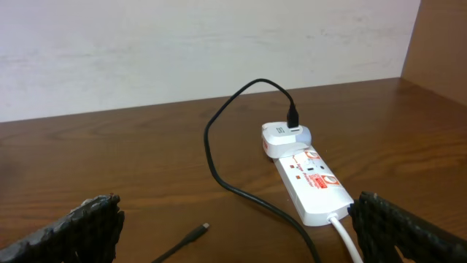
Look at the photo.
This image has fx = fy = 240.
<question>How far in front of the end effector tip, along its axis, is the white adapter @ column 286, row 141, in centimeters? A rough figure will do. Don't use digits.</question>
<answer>Twenty-three centimetres</answer>
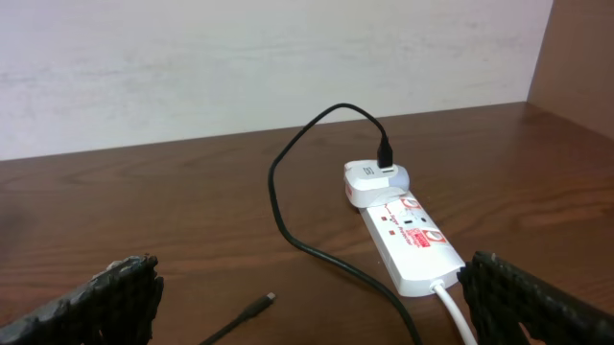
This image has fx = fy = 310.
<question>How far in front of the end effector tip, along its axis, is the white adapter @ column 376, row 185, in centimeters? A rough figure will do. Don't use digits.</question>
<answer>Twenty-three centimetres</answer>
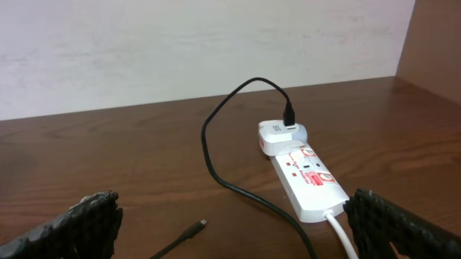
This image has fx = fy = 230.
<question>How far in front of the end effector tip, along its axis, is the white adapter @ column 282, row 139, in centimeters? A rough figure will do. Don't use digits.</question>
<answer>Twenty-three centimetres</answer>
